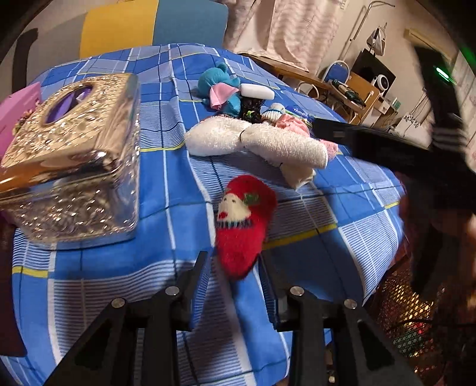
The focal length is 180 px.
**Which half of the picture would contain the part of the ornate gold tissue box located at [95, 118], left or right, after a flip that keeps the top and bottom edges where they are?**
Right

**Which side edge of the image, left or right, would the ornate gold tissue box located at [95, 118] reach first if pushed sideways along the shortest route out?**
Left

